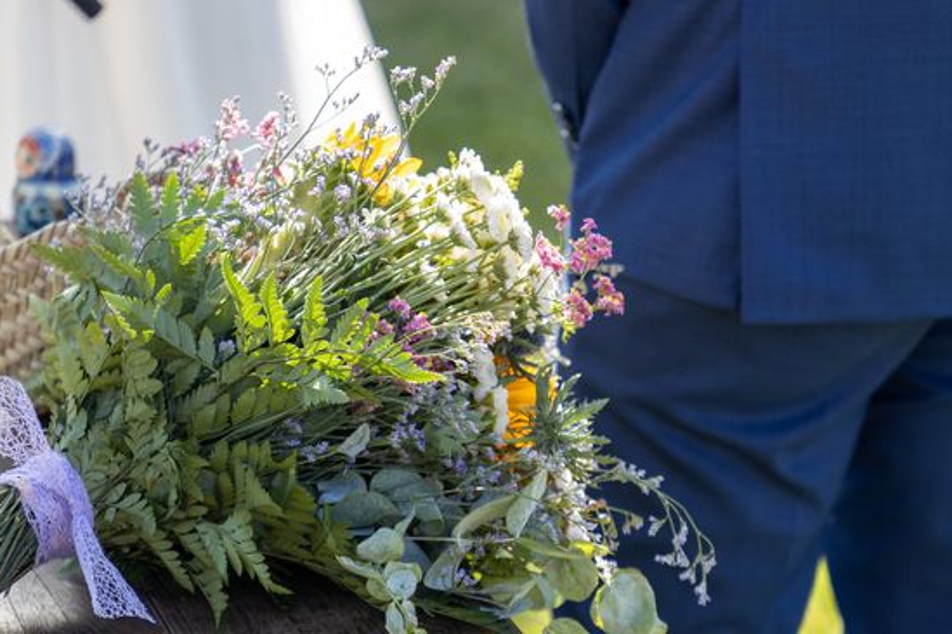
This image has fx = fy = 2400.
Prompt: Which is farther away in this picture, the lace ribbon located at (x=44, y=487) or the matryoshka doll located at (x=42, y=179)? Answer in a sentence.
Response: Of the two, the lace ribbon located at (x=44, y=487) and the matryoshka doll located at (x=42, y=179), the farther is the matryoshka doll.

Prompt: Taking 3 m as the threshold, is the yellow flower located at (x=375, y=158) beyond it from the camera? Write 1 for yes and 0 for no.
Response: 0

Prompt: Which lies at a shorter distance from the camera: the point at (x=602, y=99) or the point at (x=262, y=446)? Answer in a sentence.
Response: Between the point at (x=262, y=446) and the point at (x=602, y=99), the nearer to the camera turns out to be the point at (x=262, y=446).

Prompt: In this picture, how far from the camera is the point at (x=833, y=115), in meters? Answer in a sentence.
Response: Relative to the camera, the point at (x=833, y=115) sits at a depth of 1.82 m.

